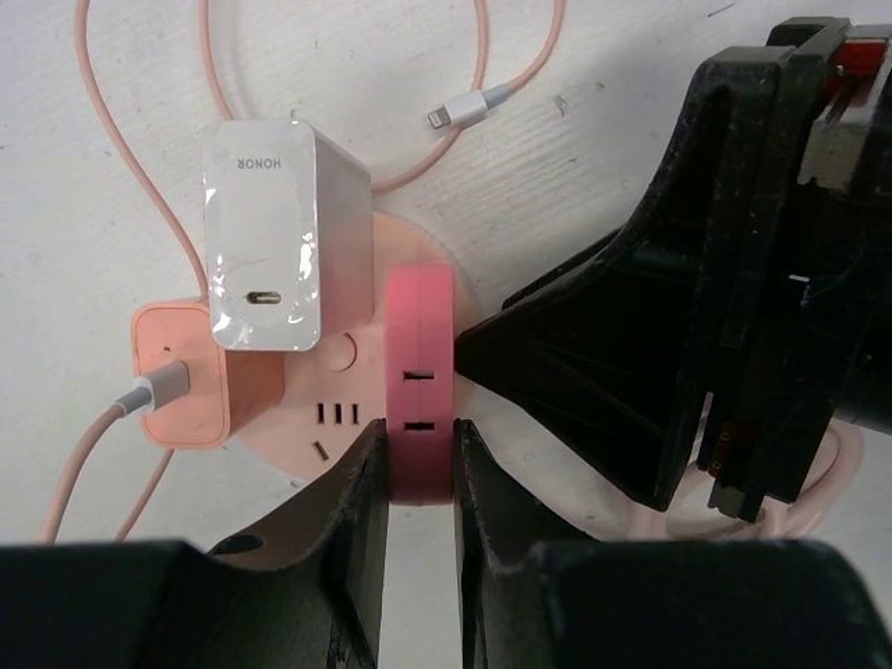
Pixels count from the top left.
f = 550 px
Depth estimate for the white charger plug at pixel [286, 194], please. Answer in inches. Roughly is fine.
about 5 inches
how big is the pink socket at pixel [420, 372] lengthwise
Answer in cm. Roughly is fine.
about 6 centimetres
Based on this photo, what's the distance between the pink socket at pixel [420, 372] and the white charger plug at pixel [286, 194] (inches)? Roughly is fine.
about 2 inches
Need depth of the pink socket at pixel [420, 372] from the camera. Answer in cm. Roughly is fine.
about 13 centimetres
